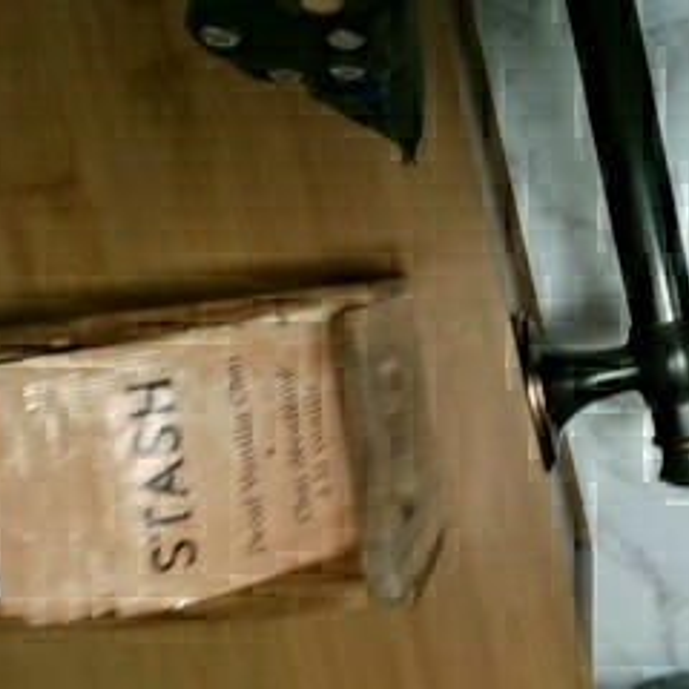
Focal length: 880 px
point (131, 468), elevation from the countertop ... 184 mm.
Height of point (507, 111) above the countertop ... 0 mm.
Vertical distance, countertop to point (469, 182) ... 129 mm.
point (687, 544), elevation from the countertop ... 0 mm.
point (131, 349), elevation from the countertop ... 182 mm.
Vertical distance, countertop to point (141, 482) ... 183 mm.
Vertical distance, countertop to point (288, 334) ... 170 mm.
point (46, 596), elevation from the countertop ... 190 mm.
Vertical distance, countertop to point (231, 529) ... 174 mm.
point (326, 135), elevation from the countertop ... 128 mm.
